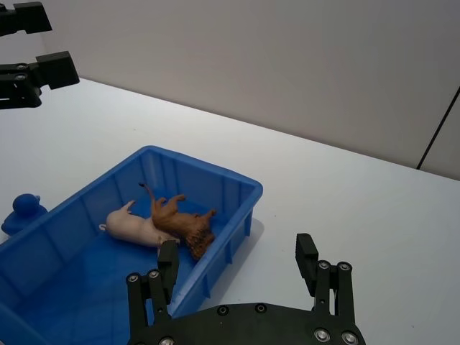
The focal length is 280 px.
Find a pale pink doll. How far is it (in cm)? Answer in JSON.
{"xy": [136, 224], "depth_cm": 33.1}
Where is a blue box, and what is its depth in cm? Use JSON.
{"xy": [206, 166], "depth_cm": 35.5}
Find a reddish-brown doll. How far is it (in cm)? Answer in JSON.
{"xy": [185, 221], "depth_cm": 32.8}
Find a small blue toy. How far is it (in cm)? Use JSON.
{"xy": [22, 209], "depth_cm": 34.7}
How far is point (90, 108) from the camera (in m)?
0.639
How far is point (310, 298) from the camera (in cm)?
29.6
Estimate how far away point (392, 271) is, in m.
0.322
